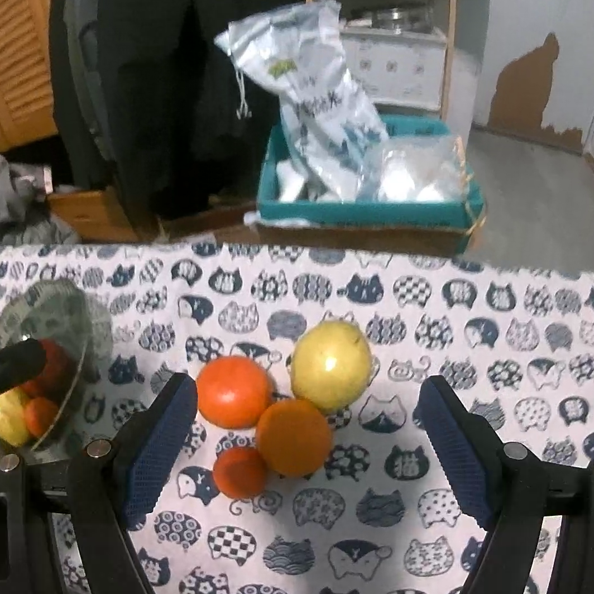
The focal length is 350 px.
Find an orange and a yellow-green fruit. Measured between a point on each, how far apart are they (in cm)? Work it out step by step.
Orange: at (293, 437), depth ≈ 23.5 cm
Yellow-green fruit: at (330, 359), depth ≈ 26.5 cm
Offset across the image ≈ 6.0 cm
Depth offset = 26.5 - 23.5 = 3.0 cm
Straight-line distance = √(offset across the image² + depth offset²) = √(6.0² + 3.0²) = 6.7 cm
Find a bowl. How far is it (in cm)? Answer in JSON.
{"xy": [51, 309], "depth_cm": 38.2}
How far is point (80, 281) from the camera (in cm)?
40.2
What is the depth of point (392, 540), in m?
0.216
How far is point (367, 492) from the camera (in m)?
0.249
